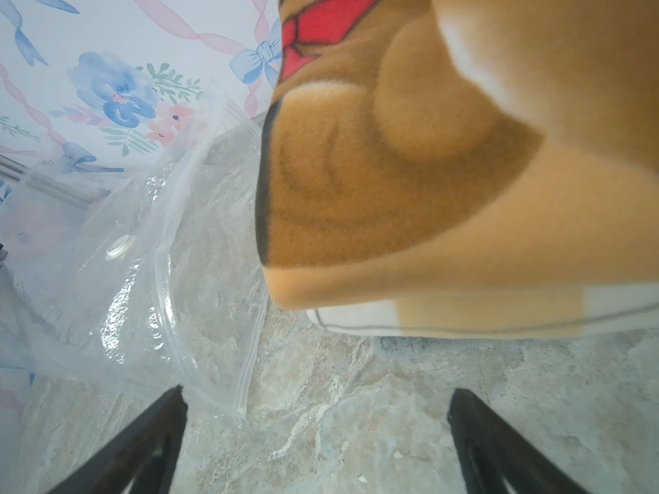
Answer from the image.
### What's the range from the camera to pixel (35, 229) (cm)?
68.6cm

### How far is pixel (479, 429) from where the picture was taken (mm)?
76mm

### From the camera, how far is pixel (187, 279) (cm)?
47.9cm

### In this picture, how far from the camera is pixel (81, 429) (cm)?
46.6cm

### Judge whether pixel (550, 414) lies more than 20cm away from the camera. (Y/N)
Y

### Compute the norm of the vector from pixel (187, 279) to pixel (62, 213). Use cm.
56.8cm

